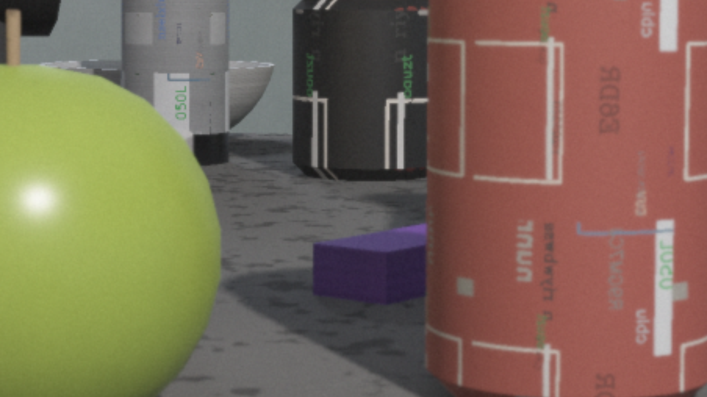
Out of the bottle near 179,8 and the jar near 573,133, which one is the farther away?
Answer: The bottle
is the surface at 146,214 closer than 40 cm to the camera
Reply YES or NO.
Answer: YES
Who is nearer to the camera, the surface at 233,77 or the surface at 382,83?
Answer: The surface at 382,83
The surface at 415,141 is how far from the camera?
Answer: About 77.6 cm
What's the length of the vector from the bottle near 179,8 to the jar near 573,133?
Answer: About 51.4 cm
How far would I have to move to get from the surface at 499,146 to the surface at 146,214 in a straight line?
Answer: About 7.5 cm
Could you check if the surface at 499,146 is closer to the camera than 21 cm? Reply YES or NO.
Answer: NO
